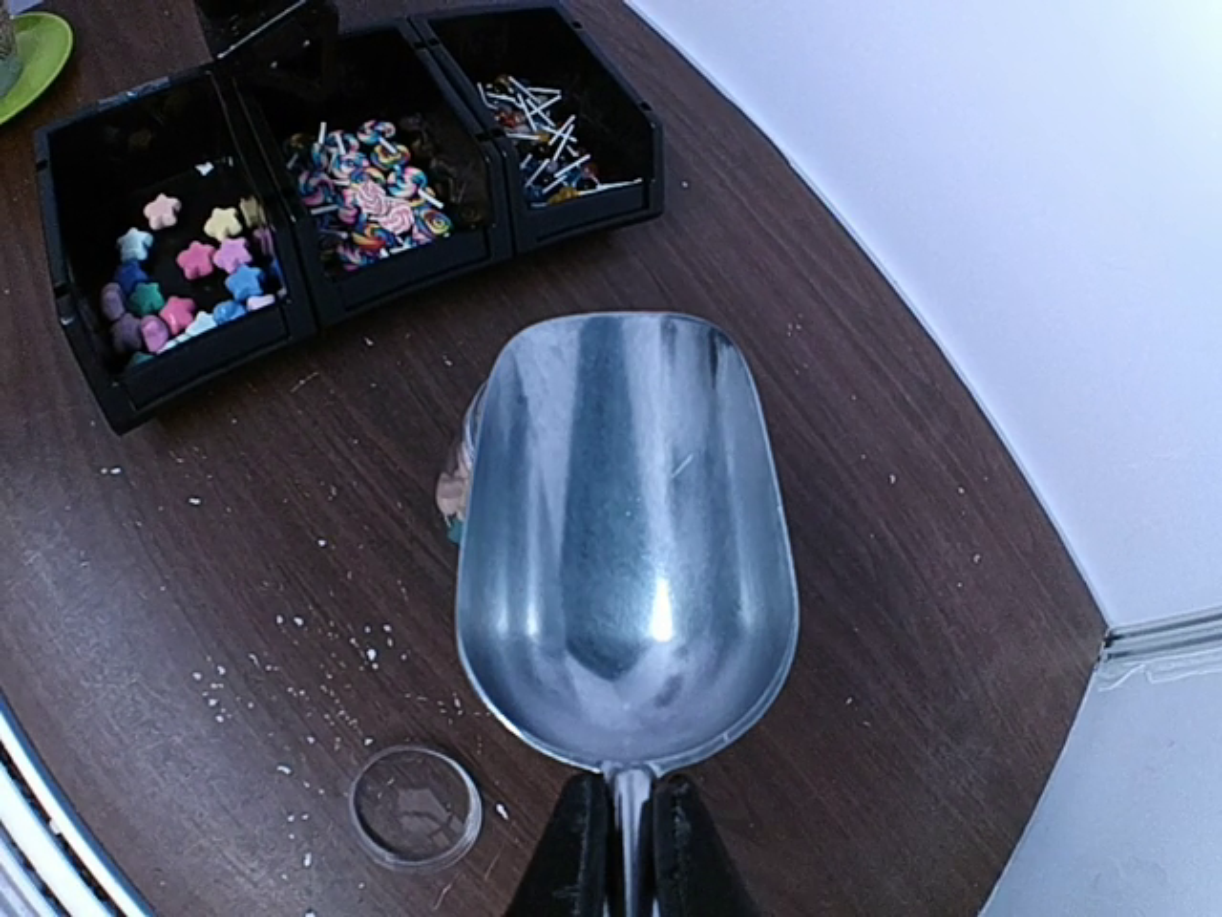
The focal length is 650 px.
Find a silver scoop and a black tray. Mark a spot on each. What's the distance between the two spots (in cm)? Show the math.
Silver scoop: pixel (631, 591), depth ≈ 12.4 cm
Black tray: pixel (388, 81), depth ≈ 36.1 cm
Difference in the image plane ≈ 31.4 cm
Depth difference = 36.1 - 12.4 = 23.7 cm
Straight-line distance = sqrt(difference in the image plane^2 + depth difference^2) = sqrt(31.4^2 + 23.7^2) = 39.3 cm
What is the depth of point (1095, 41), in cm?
31.6
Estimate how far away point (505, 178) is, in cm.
33.6
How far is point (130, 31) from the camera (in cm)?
33.7
